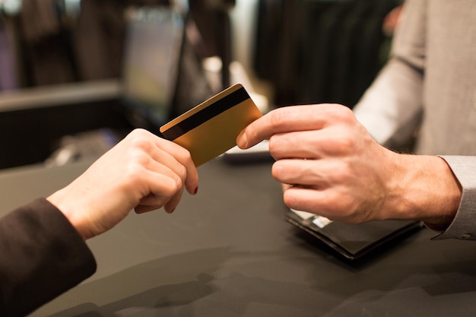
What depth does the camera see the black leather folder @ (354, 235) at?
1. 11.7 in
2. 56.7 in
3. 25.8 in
3. 25.8 in
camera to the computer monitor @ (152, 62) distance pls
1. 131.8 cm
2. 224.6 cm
1. 131.8 cm
